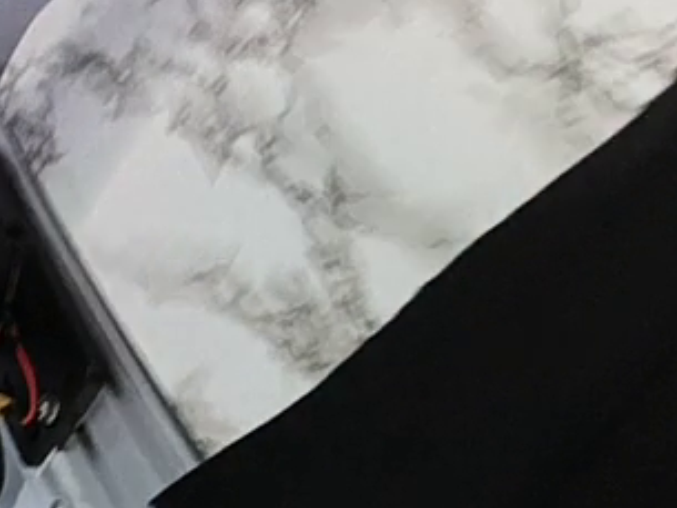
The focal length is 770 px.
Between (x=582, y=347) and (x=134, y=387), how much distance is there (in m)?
0.19

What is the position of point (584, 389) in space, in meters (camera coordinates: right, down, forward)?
(0.069, 0.037, 0.203)

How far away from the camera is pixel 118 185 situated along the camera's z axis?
0.35 metres

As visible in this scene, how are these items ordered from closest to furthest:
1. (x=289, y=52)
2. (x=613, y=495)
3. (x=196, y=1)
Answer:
(x=613, y=495) → (x=289, y=52) → (x=196, y=1)

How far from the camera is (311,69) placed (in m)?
0.30

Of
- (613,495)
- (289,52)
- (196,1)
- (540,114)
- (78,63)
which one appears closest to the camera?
(613,495)

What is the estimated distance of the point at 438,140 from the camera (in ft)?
0.84

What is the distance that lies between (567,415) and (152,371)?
0.17 m

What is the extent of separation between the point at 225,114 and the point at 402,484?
17.3 centimetres

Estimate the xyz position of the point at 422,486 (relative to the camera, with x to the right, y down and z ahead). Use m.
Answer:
(0.025, 0.070, 0.221)

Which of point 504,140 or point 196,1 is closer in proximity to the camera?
point 504,140

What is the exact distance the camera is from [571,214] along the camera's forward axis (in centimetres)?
22.0

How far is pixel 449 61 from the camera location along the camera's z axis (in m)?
0.26

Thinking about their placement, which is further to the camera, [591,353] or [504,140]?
[504,140]

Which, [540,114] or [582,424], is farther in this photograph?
[540,114]

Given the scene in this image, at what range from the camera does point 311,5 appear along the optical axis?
1.016 feet

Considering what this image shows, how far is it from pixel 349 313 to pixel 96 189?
16.4 centimetres

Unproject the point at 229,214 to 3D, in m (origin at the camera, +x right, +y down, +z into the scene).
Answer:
(-0.043, -0.016, 0.302)

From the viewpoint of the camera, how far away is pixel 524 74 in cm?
24.6

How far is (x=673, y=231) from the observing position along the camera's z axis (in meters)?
0.20

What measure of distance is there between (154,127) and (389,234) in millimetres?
144

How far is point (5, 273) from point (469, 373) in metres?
0.24

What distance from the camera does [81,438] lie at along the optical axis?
0.32m
